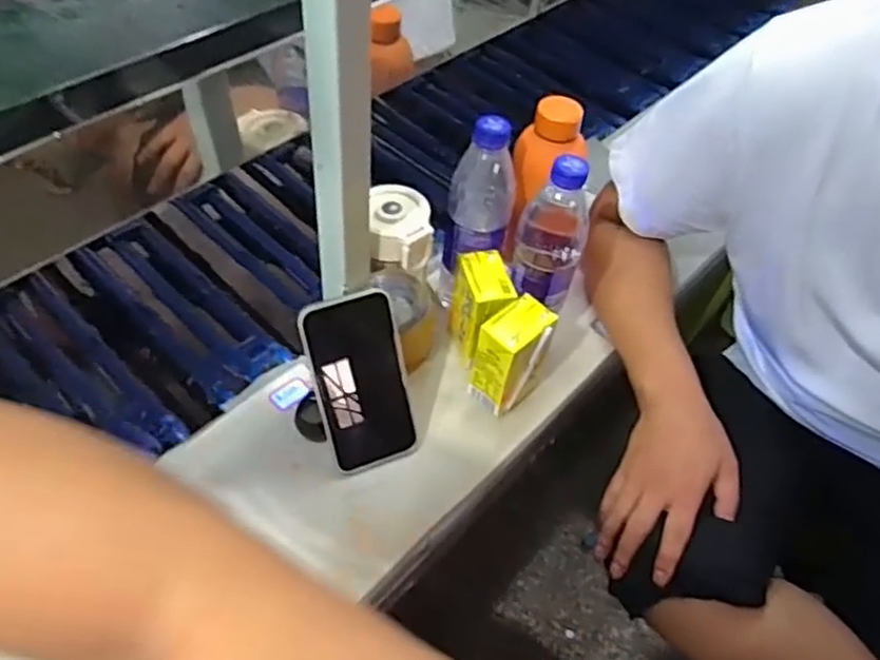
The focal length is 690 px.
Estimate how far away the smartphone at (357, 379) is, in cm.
60.7
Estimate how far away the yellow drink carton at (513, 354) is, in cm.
65.8
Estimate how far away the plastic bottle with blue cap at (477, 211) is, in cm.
67.3
